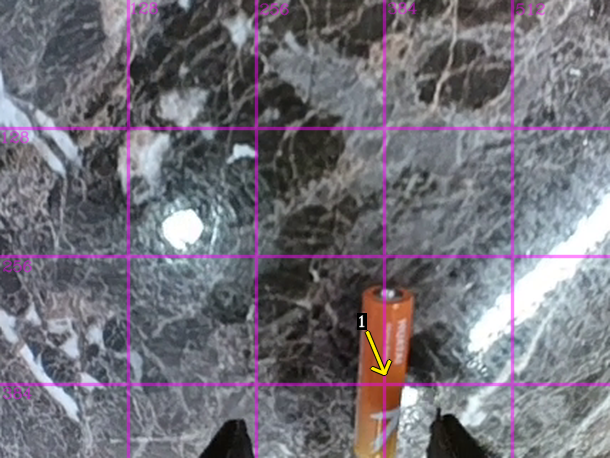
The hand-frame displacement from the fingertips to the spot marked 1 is 0.9 cm to the right, 0.9 cm up and 1.1 cm forward.
